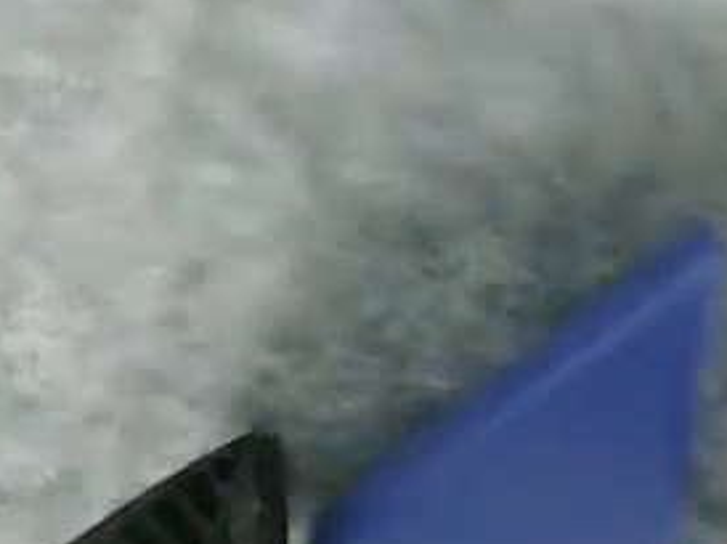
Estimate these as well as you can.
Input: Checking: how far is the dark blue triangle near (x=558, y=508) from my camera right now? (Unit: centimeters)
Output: 11.0
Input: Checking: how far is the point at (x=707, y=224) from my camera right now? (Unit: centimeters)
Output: 10.5
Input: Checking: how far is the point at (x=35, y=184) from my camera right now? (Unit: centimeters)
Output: 10.7
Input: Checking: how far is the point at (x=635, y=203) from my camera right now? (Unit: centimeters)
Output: 10.5
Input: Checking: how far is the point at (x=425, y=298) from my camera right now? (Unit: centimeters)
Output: 11.0
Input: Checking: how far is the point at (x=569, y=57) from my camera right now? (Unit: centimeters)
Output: 9.9
